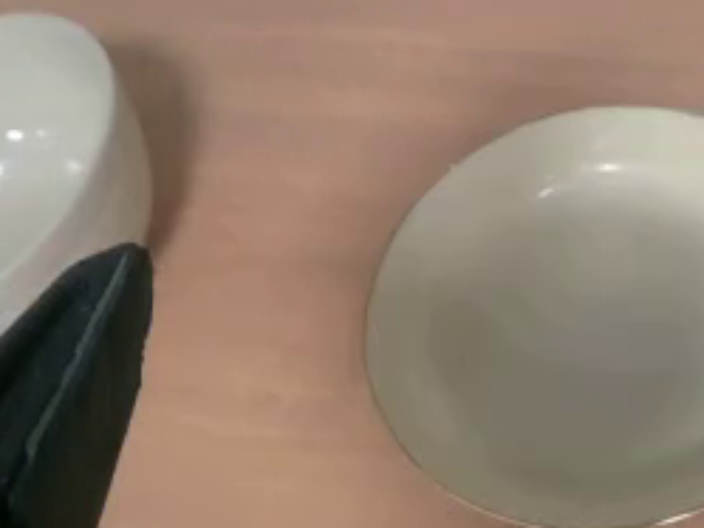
**So how far away from us is the point at (216,523) in this picture?**
~30.1 centimetres

**What depth would a depth sensor at the camera report for the point at (21,32)?**
~37.8 centimetres

**Can you estimate how far the point at (216,523) is from the point at (654,280)?**
~16.4 centimetres

**Check which of the point at (592,354) and the point at (309,286) is farther from the camera.**
the point at (309,286)

**Which one is less deep in the scene, the point at (35,52) or the point at (654,280)?**
the point at (654,280)

**Tell me the distance from the viewpoint to the point at (171,4).**
~50.1 centimetres

